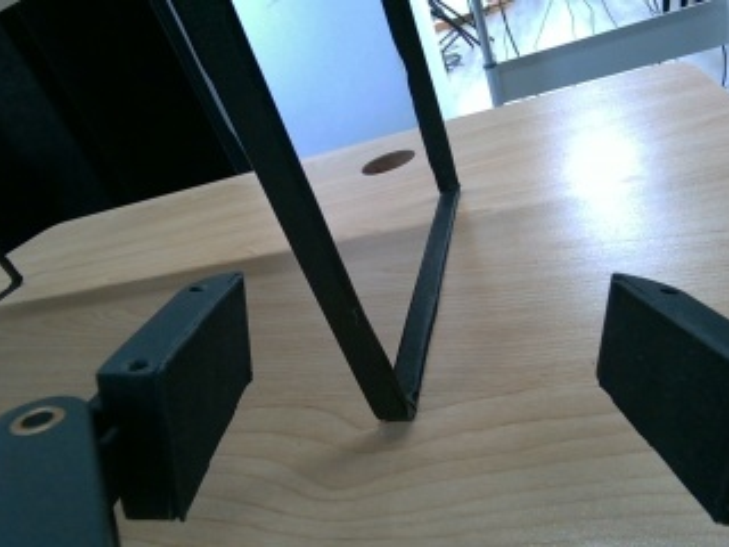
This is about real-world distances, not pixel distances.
- Distance of the point at x=609, y=53 relative to the point at x=338, y=486?
- Roughly 177 cm.
- Guess how far the point at x=609, y=53 is from the lens.
- Somewhere near 154 cm.
- Checking: how far is the point at x=358, y=226 from my camera right now?
- Somewhere near 34 cm.
- need distance the point at x=260, y=44 to the point at x=358, y=226
- Roughly 163 cm.
- how far is it the point at x=723, y=219 to the point at x=563, y=434
- Roughly 13 cm in a straight line.
- Say which is more distant from the camera: the point at x=338, y=486 or the point at x=723, y=219.
- It's the point at x=723, y=219.
- Please report the distance between the lens and the point at x=465, y=513.
- That's 14 cm.
